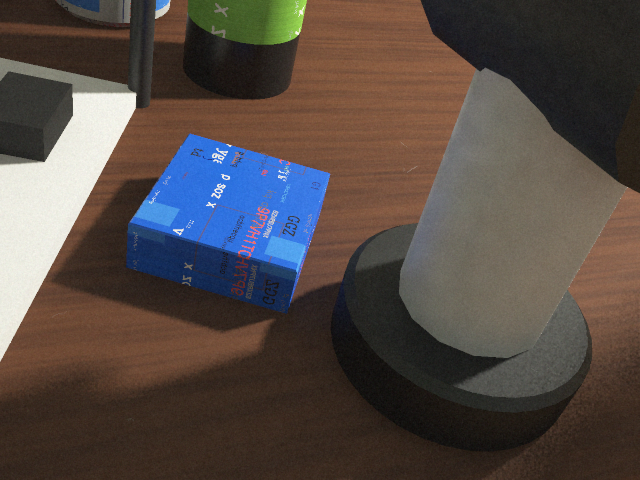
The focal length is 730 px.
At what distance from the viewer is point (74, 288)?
1.071ft

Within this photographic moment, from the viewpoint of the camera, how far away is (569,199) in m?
0.245

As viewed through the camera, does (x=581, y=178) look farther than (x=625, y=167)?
Yes

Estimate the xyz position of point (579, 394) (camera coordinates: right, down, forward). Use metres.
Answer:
(0.122, 0.072, 0.340)

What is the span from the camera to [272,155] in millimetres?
439

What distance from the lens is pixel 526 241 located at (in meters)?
0.257

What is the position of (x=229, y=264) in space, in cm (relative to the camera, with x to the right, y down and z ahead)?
(-4.1, 1.1, 32.8)

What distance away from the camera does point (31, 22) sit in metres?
0.503

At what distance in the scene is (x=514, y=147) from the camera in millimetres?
241

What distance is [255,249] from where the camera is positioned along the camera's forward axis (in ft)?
1.077

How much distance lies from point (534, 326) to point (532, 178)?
7.5cm

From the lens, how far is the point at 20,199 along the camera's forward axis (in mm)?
348

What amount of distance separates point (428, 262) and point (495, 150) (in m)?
0.060

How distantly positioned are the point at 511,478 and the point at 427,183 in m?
0.203

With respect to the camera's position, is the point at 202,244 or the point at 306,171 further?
the point at 306,171

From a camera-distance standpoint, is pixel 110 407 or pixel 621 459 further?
pixel 621 459

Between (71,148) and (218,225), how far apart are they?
4.24 inches
